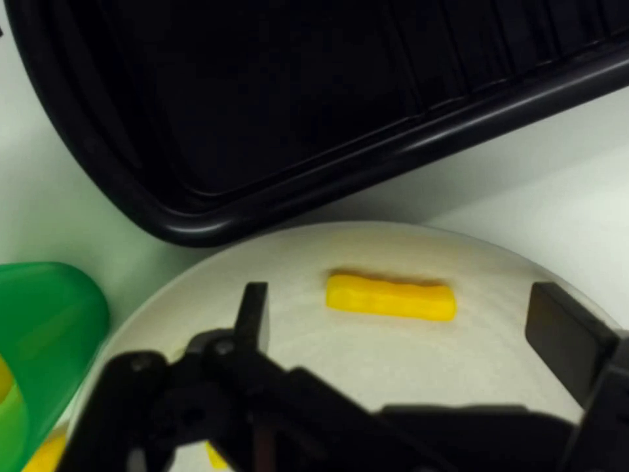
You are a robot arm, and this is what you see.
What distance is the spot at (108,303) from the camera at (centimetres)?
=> roughly 22.3cm
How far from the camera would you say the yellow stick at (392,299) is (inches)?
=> roughly 7.8in
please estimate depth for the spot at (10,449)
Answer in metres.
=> roughly 0.169m
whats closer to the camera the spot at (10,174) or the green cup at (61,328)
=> the green cup at (61,328)
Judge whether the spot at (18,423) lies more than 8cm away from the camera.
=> yes
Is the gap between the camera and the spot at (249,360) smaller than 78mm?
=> no
